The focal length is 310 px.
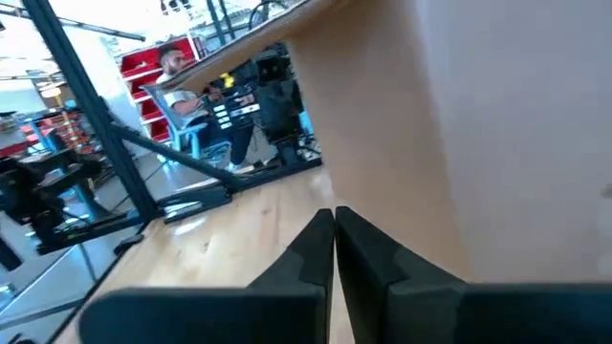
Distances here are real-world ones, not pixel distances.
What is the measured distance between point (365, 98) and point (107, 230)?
0.743m

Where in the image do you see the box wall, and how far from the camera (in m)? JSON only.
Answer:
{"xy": [479, 124], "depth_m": 0.170}

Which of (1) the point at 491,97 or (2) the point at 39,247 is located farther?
(2) the point at 39,247

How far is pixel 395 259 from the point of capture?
0.069 meters

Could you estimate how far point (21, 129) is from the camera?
3.085 m

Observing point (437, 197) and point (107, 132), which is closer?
point (437, 197)

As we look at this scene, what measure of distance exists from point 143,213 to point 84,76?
1.017 feet

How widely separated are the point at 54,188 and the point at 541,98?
3.144ft

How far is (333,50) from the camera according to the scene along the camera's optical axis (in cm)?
24.6

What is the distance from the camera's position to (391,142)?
0.217 metres

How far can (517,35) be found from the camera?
0.156m

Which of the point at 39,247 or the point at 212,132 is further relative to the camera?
the point at 212,132

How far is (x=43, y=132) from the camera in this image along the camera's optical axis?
3.182m

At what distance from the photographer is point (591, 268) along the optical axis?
216mm

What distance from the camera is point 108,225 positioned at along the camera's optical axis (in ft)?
2.386

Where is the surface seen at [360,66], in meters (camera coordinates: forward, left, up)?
(0.213, -0.038, 0.074)

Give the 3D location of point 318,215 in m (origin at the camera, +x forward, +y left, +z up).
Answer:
(0.098, -0.004, -0.013)

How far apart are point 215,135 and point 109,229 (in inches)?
64.74
